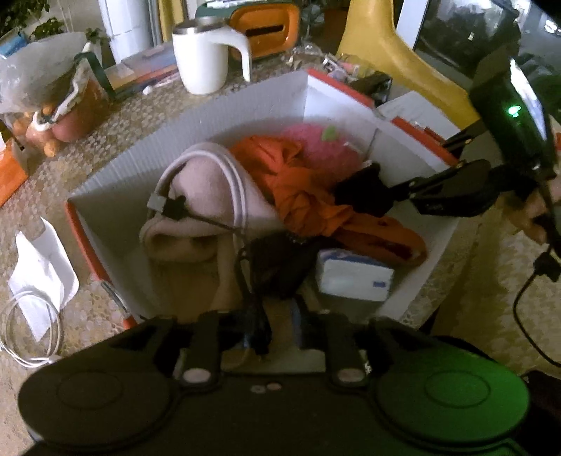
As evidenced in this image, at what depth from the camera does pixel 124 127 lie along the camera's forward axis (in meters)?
0.357

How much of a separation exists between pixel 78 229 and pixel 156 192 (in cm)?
7.8

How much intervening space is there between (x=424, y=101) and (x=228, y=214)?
50.8 centimetres

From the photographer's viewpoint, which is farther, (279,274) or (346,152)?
(346,152)

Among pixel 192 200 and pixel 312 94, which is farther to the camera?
pixel 312 94

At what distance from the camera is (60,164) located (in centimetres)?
31.6

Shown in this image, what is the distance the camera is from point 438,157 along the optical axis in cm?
20.1

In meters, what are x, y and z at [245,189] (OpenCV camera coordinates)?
(-0.022, -0.038, 0.191)

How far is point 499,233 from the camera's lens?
1.317ft

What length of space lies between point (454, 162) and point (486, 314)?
352 mm

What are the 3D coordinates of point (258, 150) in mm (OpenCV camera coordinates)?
(-14, -77, 213)

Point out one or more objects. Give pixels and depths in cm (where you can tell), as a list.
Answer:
- black USB cable (255,315)
- white paper (42,266)
- white corrugated box (245,105): 23.1 cm
- tissue pack (354,276): 17.0 cm
- beige slipper (196,196): 19.5 cm
- coiled white cable (31,330)

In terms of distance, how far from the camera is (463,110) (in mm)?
651

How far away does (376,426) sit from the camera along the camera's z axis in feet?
0.137

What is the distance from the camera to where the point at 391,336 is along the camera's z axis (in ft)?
0.254

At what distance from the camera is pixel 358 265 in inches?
6.66

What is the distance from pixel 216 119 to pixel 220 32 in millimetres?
230

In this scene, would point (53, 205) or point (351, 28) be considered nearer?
point (53, 205)
